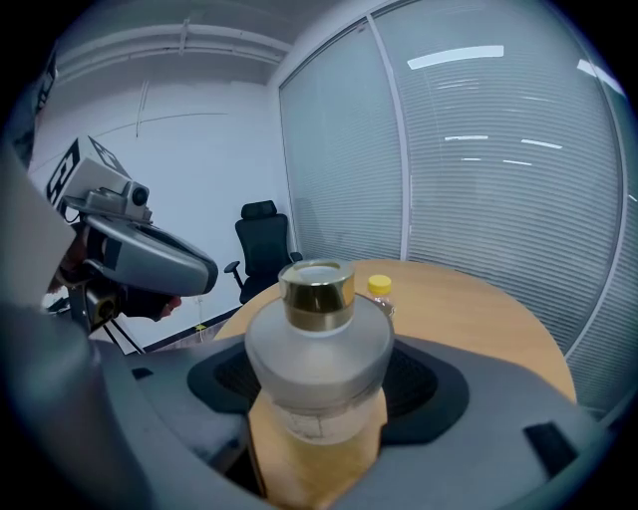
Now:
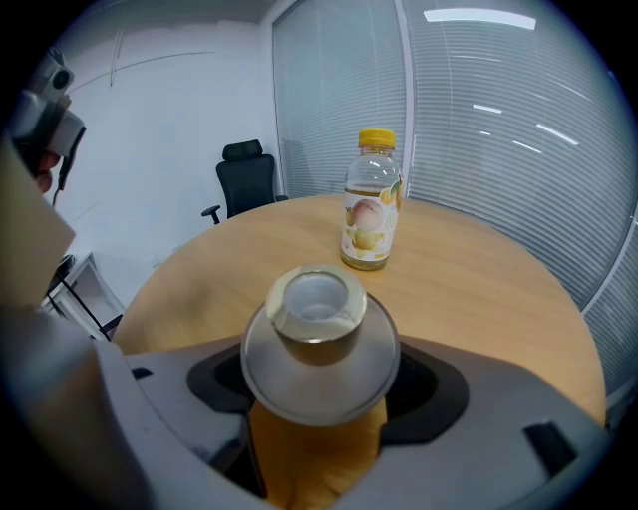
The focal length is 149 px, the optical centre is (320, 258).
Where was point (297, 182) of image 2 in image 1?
[309, 237]
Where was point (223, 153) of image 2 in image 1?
[242, 212]
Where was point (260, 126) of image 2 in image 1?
[273, 186]
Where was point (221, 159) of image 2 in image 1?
[240, 218]
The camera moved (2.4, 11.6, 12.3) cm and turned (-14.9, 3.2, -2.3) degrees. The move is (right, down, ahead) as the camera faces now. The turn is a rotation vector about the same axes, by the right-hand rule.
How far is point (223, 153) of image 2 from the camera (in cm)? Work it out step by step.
Same point in image 1: (242, 212)
Lens distortion: too large to triangulate
Estimated depth ~ 101.5 cm
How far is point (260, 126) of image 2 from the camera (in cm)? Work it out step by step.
Same point in image 1: (273, 186)
Lens distortion: too large to triangulate
Estimated depth ~ 108.9 cm
